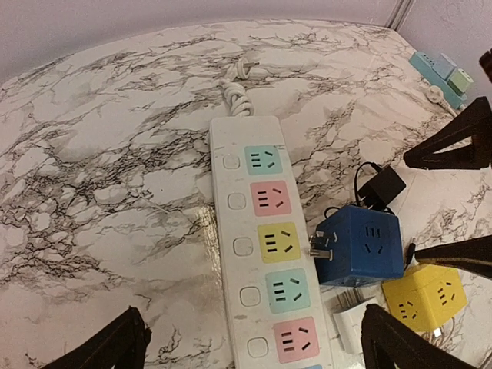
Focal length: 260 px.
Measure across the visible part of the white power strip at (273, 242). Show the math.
Actual size ~ 7.6 cm
Edges: (220, 252), (307, 237)
Size in the image = sqrt((307 - 220)**2 + (252 - 237)**2) = 88 px
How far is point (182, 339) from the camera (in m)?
0.194
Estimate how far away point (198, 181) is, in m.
0.268
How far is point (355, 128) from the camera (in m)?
0.336
